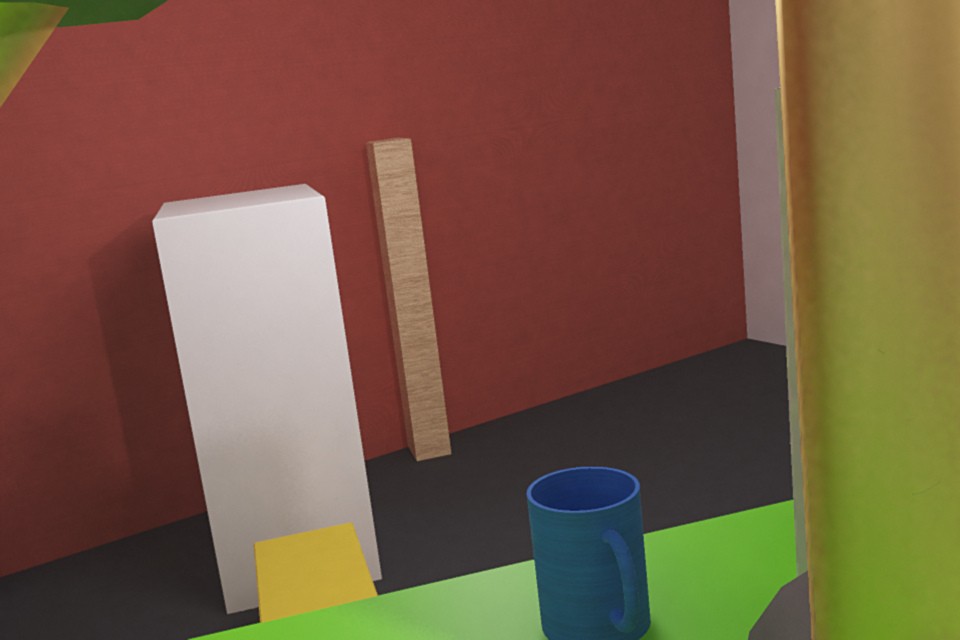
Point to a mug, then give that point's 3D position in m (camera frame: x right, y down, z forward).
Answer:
(589,554), at (0.079, 0.168, 0.712)

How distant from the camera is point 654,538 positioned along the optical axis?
0.896m

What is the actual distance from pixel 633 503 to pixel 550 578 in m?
0.083

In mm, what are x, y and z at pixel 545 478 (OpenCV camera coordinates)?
(51, 124, 775)

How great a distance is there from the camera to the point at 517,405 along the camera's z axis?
13.937 feet

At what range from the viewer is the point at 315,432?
2.766m

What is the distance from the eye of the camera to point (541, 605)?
2.474 ft

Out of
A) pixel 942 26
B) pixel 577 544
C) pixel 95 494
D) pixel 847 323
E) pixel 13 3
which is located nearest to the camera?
pixel 13 3

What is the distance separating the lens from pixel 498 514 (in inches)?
128.12

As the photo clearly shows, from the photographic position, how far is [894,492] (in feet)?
1.008

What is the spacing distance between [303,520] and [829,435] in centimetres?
261.3

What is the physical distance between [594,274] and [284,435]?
6.591 feet

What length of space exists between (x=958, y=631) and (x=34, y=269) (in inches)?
128.36

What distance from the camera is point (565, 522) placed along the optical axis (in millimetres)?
710

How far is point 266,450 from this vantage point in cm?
274.0

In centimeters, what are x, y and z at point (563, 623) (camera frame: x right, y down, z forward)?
(6.2, 22.5, 73.4)

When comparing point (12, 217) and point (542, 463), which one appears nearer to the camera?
point (12, 217)

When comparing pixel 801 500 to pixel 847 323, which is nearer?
pixel 847 323
